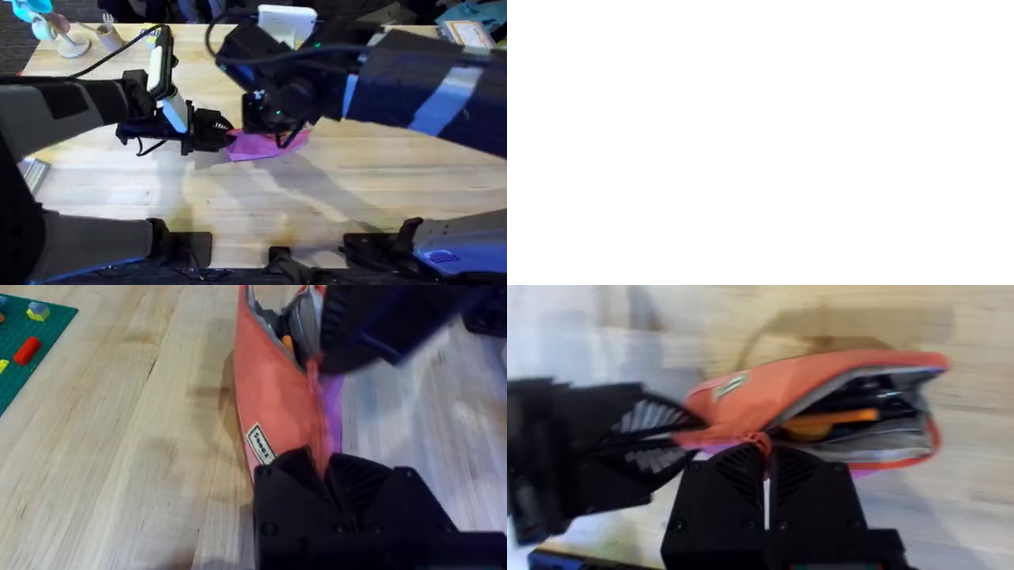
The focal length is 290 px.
Need to know the nearer one: the bag at pixel (768, 384) or pixel (702, 522). pixel (702, 522)
Need to know the nearer one: pixel (552, 443) or pixel (750, 385). pixel (552, 443)
Need to know the nearer one: pixel (644, 477) or pixel (600, 517). pixel (644, 477)
From this vantage point, how far off is pixel (672, 456)? No need to be exact. 0.22 meters
In this picture, how far from the camera is pixel (922, 451)? No need to be exact. 0.23 meters
How far do you reckon the bag at pixel (768, 384) is from pixel (644, 477)? No need to be exact. 0.11 meters
If you measured straight from pixel (600, 517) to pixel (750, 385) with a ruler, what would you get? No need to be exact. 0.27 meters
